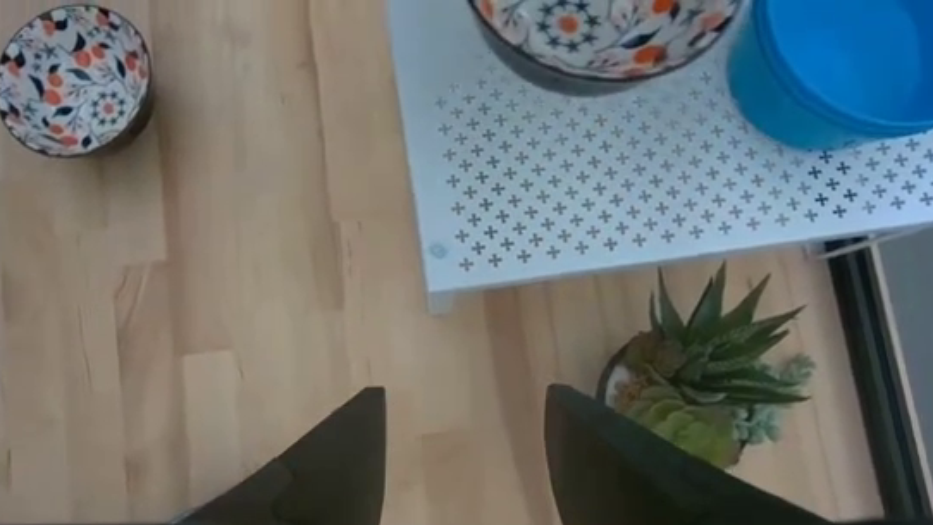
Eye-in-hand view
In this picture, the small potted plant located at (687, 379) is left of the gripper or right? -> right
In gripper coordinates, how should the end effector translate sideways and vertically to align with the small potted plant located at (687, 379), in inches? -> 6.1in to the right, then 4.0in down
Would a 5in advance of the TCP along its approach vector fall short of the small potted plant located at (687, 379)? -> yes
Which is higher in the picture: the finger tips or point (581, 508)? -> the finger tips
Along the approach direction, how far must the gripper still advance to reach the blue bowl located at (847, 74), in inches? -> 9.3in
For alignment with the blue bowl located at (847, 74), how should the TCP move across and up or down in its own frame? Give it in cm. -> 22.7cm to the right, then 7.2cm up
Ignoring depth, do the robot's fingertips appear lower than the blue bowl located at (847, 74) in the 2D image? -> yes
